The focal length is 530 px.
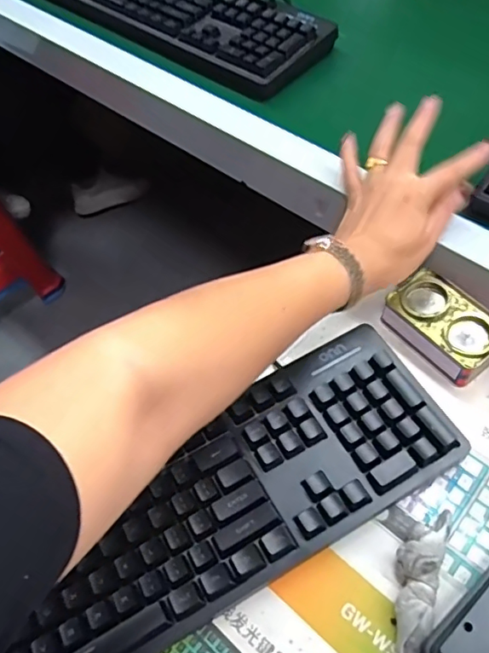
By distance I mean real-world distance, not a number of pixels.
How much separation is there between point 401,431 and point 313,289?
12.9 cm

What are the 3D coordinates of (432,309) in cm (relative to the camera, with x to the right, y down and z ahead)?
(16.5, -1.5, 46.5)

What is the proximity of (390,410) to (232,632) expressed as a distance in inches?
7.72

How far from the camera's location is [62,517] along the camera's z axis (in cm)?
21.2

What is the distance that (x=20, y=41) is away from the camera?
1071mm

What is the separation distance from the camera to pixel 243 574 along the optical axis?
1.155ft

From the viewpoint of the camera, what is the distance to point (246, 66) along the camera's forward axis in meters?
0.606

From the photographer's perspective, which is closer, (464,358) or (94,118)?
(464,358)

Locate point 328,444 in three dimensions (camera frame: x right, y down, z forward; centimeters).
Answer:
(6.5, 9.1, 40.3)

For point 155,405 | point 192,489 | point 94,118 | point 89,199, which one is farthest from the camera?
point 89,199

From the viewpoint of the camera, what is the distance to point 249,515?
371mm

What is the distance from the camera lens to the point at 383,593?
14.20 inches

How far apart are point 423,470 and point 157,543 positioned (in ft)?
0.660

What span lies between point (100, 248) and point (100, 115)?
43.0cm

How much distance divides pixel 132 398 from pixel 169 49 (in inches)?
22.18

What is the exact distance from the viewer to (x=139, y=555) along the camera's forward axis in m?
0.361

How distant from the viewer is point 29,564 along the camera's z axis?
19.9cm

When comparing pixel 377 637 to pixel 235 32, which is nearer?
pixel 377 637

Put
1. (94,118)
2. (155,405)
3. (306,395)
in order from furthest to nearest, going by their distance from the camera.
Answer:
(94,118) > (306,395) > (155,405)

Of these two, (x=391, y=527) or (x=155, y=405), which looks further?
(x=391, y=527)

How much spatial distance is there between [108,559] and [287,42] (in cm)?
56.3

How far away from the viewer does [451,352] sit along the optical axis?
43.7 centimetres

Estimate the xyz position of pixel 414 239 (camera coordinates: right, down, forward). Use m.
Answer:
(0.136, -0.068, 0.426)
